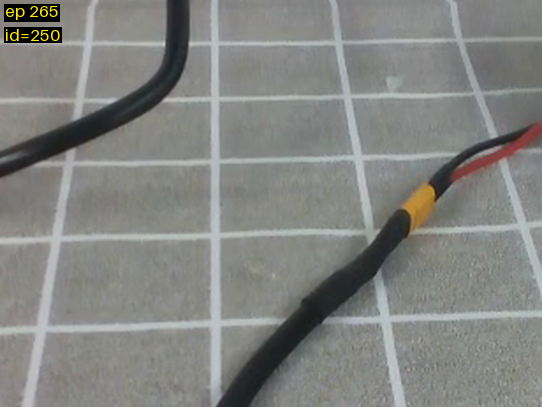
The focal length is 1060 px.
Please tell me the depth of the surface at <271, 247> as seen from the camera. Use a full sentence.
As far as I can tell, the surface at <271, 247> is 33.1 centimetres from the camera.
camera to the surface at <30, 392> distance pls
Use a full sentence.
From where the picture was taken, the surface at <30, 392> is about 28.5 centimetres away.
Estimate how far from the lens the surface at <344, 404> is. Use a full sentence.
Along the camera's viewing axis, the surface at <344, 404> is 27.9 centimetres out.
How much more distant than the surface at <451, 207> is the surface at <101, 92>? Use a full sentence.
With the surface at <451, 207> set to zero depth, the surface at <101, 92> sits at 5.7 centimetres.
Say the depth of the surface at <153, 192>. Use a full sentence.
From the lens, the surface at <153, 192> is about 35.5 centimetres away.
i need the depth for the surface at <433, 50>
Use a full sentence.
Seen from the camera, the surface at <433, 50> lies at a depth of 42.4 centimetres.
